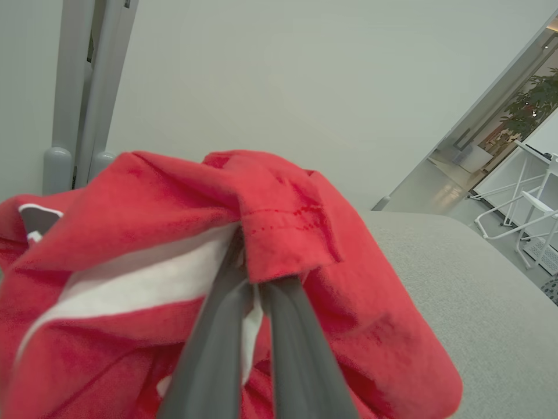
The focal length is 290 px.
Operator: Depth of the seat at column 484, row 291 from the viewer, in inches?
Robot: Approximately 19.0 in.
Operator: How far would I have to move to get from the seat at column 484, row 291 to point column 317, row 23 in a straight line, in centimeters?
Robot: Around 53.1 cm.
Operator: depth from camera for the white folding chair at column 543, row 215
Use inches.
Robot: About 96.4 in.
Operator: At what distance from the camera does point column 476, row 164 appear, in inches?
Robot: Estimated at 149.7 in.
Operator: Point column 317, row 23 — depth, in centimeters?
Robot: Around 52.0 cm.
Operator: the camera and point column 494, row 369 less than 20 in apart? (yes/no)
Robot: Yes
